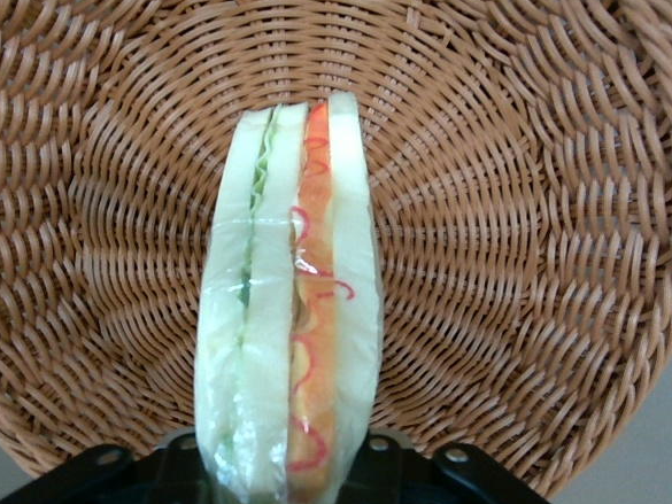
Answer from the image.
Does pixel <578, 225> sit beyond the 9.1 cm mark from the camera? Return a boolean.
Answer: True
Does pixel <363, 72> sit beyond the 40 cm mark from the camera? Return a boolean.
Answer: False
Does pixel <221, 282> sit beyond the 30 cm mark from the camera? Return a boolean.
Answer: False
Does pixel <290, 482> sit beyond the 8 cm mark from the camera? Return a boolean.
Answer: True
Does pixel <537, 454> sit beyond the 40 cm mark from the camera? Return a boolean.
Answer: False
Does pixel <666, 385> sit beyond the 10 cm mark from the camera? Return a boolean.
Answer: True
